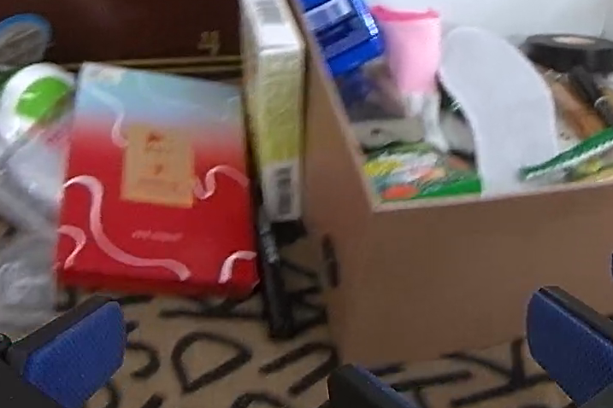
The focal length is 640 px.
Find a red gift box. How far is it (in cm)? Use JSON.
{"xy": [153, 199], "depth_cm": 31.8}
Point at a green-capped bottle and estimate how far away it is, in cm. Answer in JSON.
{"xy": [28, 97], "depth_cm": 35.8}
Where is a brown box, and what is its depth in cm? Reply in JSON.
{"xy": [558, 250], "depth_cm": 26.0}
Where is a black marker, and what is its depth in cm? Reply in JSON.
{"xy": [280, 284], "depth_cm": 31.6}
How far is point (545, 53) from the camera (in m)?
0.46
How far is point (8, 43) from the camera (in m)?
0.37
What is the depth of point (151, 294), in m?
0.31
